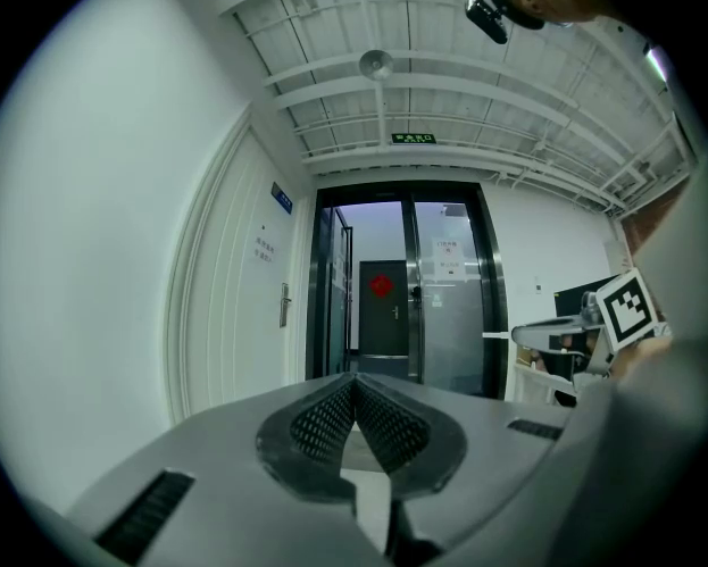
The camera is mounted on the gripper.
Prompt: Between the point at 483,330 and the point at 249,271, which is nearer the lens?
Response: Of the point at 483,330 and the point at 249,271, the one nearer the lens is the point at 249,271.

Prompt: Give me the depth of the point at 332,360. Use m. No need to be exact.
Response: The point at 332,360 has a depth from the camera of 1.6 meters.

Prompt: How far off is the point at 460,307 from whoever took this picture in m? No need to be exact.
Response: From where the picture was taken, the point at 460,307 is about 1.4 meters away.

Prompt: Which sits closer to the camera, the point at 368,271 or the point at 261,199, in this frame?
Response: Between the point at 368,271 and the point at 261,199, the one that comes first in depth is the point at 261,199.

